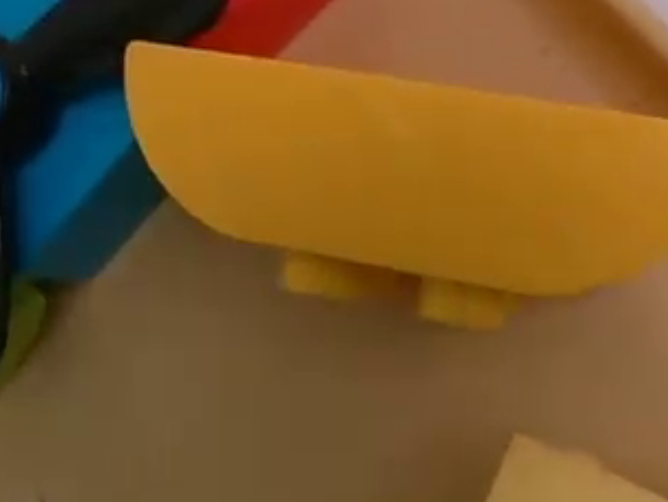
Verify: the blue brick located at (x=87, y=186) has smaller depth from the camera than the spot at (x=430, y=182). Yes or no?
no

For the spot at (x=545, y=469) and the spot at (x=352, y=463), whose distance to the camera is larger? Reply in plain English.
My answer is the spot at (x=352, y=463).

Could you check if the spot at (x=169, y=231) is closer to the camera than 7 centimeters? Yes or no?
no

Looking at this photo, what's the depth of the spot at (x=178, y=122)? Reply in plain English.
Depth: 9.6 centimeters.

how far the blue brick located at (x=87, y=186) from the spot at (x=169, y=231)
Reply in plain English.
The distance is about 2.0 centimeters.

